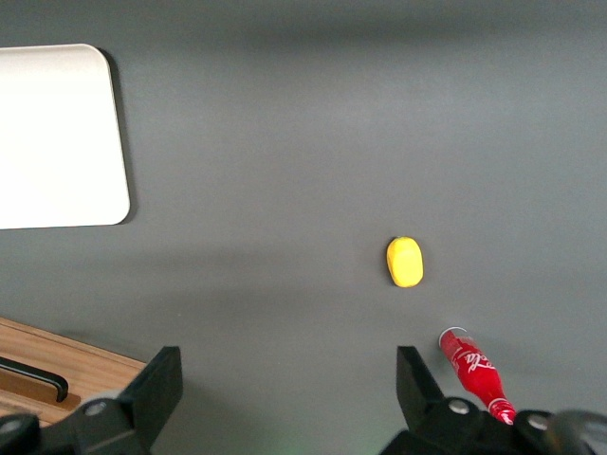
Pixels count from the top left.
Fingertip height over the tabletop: 427 millimeters
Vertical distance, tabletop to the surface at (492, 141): 0 millimeters
